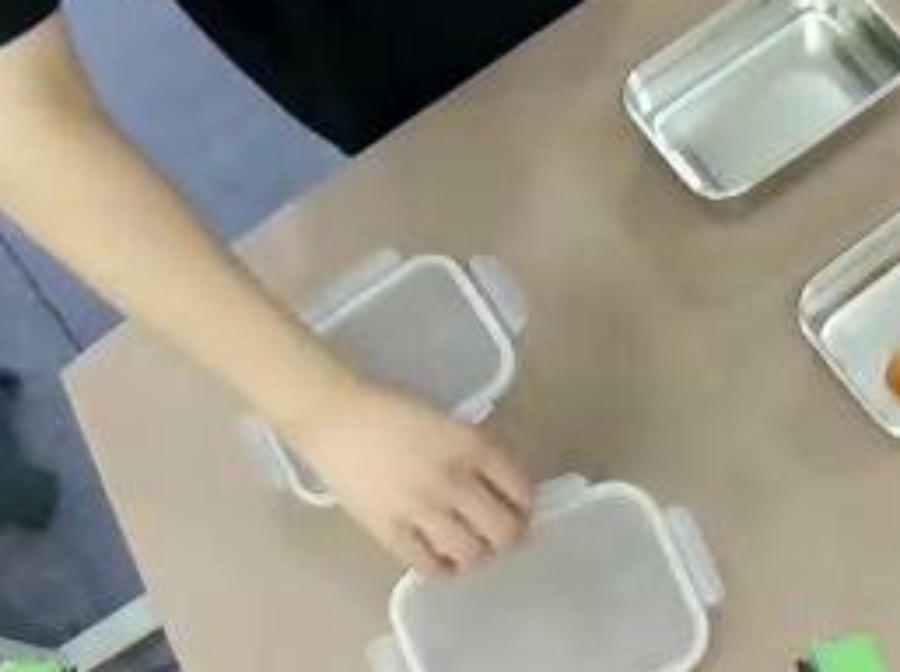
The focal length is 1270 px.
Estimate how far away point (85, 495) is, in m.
2.031
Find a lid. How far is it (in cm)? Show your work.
Position in the image: (579, 617)
Edge pixels: (407, 671), (703, 544)
Size in pixels = sqrt((703 - 407)**2 + (671 - 544)**2) = 322 px
Actual size ~ 21.2 cm
Depth = focal length * actual size / size in pixels = 1270 * 21.2 / 322 = 83.6 cm
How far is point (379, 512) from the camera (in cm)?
75.5
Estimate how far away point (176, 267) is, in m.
0.755
